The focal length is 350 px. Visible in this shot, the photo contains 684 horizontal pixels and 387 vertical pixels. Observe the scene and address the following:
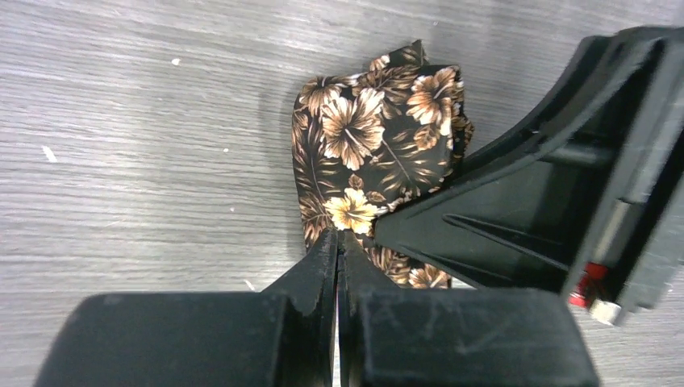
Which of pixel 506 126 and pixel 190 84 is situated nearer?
pixel 190 84

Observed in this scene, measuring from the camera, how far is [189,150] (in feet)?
0.548

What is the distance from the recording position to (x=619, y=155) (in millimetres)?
104

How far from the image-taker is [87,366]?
3.0cm

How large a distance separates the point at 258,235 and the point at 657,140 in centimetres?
16.3

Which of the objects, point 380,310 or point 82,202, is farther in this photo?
point 82,202

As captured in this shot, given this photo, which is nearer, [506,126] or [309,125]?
[309,125]

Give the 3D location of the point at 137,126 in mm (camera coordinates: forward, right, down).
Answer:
(160, -94, -32)

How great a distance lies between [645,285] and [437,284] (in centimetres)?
7.6

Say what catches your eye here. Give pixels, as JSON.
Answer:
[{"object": "tie", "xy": [372, 137]}]

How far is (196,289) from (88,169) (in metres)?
0.076

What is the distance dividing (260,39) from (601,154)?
5.78 inches

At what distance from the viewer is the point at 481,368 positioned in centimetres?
3.0

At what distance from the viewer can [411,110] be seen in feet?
0.432

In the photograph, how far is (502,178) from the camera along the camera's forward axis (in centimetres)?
13.1

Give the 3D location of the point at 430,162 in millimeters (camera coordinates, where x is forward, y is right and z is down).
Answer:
(136, 35, -13)

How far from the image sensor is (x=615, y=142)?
10.8 cm

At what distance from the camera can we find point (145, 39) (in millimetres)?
154
